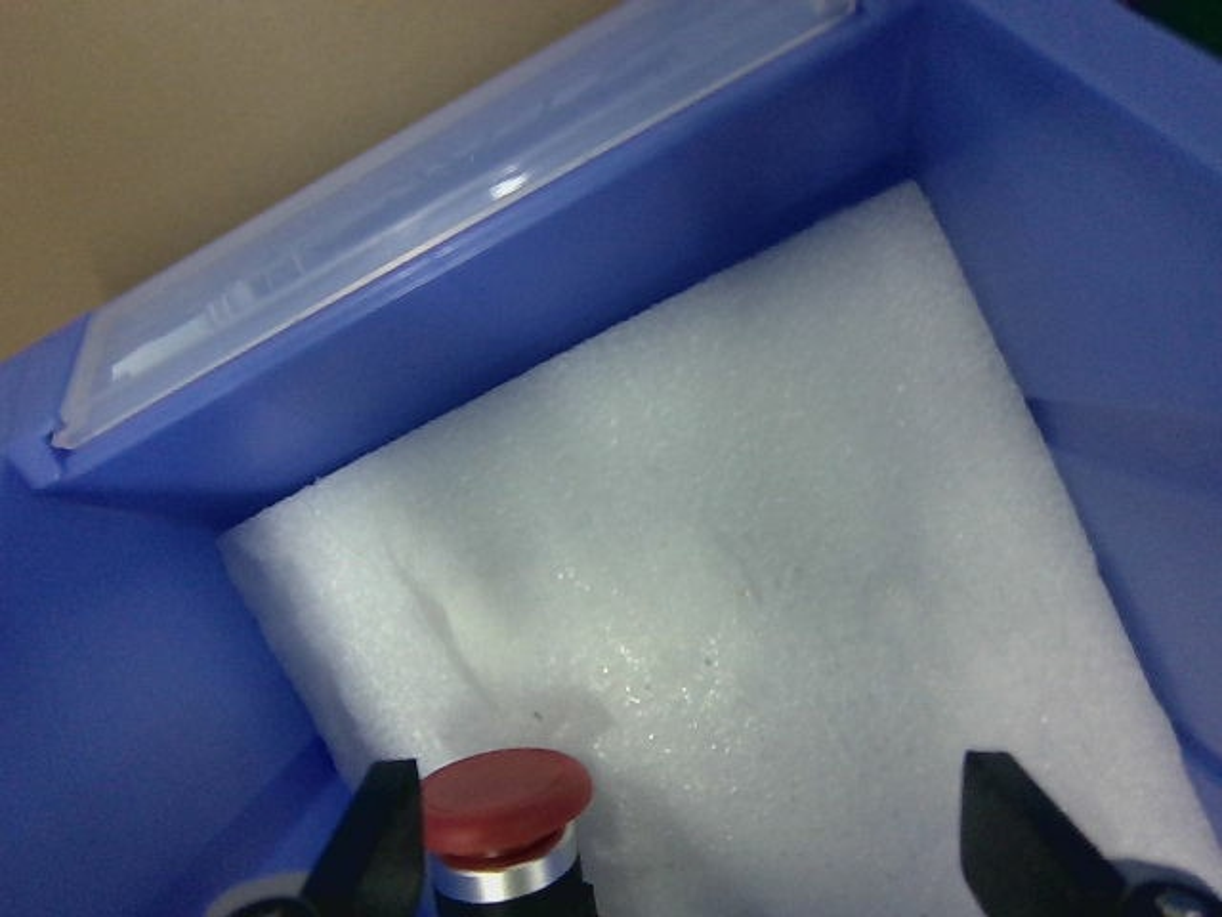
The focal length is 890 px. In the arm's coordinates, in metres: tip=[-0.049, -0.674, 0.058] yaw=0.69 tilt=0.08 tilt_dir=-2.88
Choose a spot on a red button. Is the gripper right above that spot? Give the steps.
Red button: pixel (493, 803)
Spot straight below the gripper: (685, 719)
Offset right in the image ≈ -0.036 m
Offset up in the image ≈ -0.006 m
Image right, in the arm's axes = (cos(yaw), sin(yaw)) = (cos(0.69), sin(0.69)) = (0.771, 0.637)
Image up, in the arm's axes = (-sin(yaw), cos(yaw)) = (-0.637, 0.771)
Move = offset right × image right + offset up × image up = -0.036 × (0.771, 0.637) + (-0.006) × (-0.637, 0.771) = (-0.024, -0.028) m
Target = tip + move = (-0.049, -0.674) + (-0.024, -0.028) = (-0.073, -0.702) m
Distance to move = √((-0.024)² + (-0.028)²) = 0.037 m
Lined up (within 0.02 m)? 0.037 ≥ 0.02, so no
